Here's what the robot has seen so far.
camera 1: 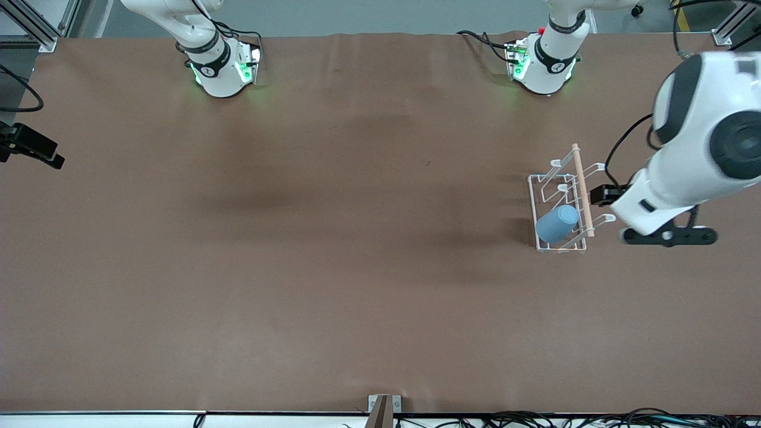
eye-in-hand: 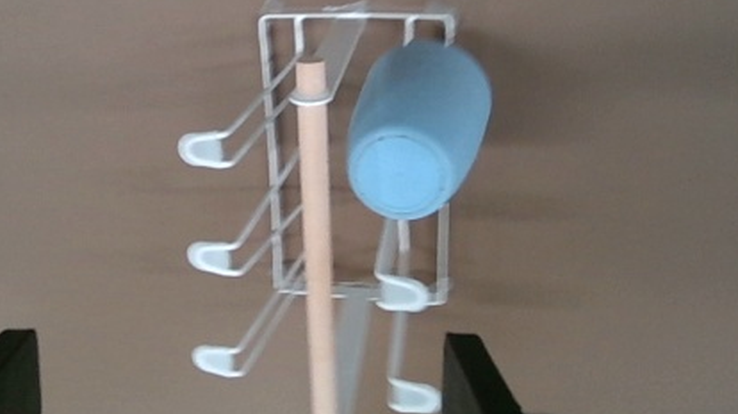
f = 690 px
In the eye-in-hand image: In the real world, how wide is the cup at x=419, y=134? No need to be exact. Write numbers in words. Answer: seven centimetres
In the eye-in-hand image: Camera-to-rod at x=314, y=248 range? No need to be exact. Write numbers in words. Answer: thirty-five centimetres
